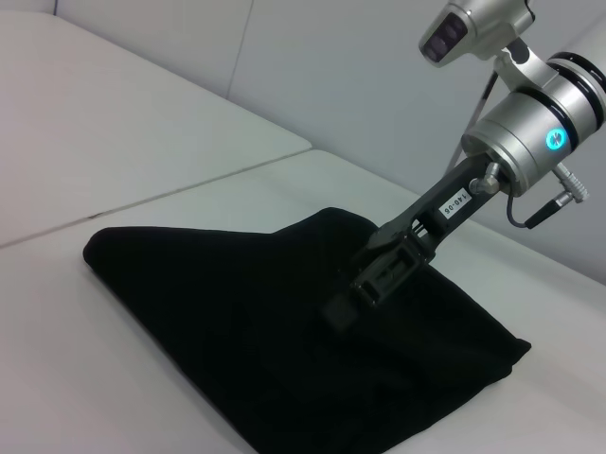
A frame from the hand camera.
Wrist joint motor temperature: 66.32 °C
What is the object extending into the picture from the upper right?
A robot arm with a gripper
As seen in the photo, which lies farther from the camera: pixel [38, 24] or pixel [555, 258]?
pixel [38, 24]
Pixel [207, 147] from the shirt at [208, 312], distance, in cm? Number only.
35.9
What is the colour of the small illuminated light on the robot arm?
Light blue
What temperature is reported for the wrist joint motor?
66.32 °C
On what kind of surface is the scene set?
The scene is set on a plain white surface resembling a tabletop.
